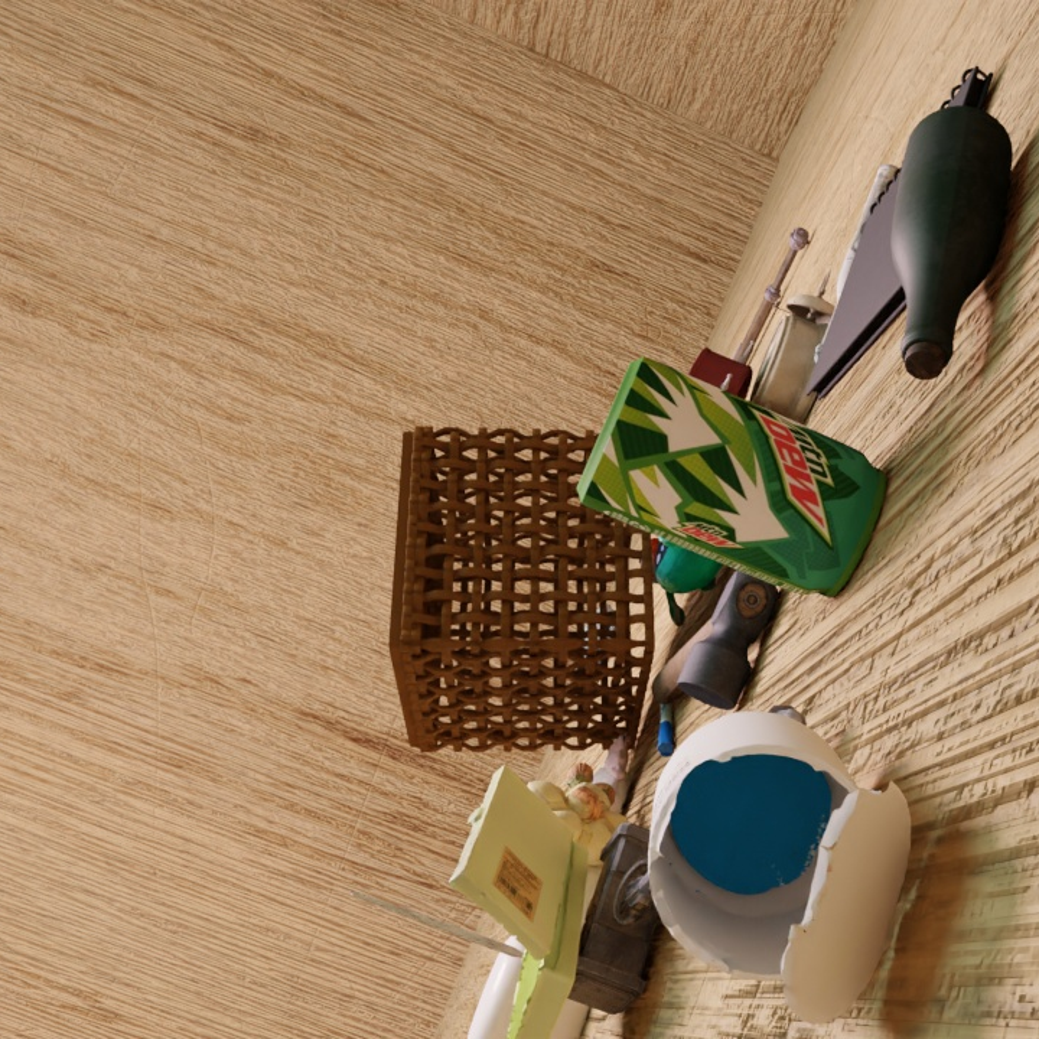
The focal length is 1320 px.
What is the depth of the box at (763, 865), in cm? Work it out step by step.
Edge pixels: (657, 781), (894, 922)
Physical size ≈ 8.9 cm
Apparent size = sqrt((894 - 657)^2 + (922 - 781)^2) = 276 px
Distance = focal length * physical size / apparent size = 1320 * 8.9 / 276 = 42.6 cm
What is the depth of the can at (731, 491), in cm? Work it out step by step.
Edge pixels: (604, 427), (870, 542)
Physical size ≈ 15.0 cm
Apparent size = sqrt((870 - 604)^2 + (542 - 427)^2) = 290 px
Distance = focal length * physical size / apparent size = 1320 * 15.0 / 290 = 68.3 cm
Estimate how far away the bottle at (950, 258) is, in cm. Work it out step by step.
Edge pixels: (968, 106), (923, 379)
Physical size ≈ 13.2 cm
Apparent size = sqrt((968 - 923)^2 + (379 - 106)^2) = 277 px
Distance = focal length * physical size / apparent size = 1320 * 13.2 / 277 = 62.9 cm
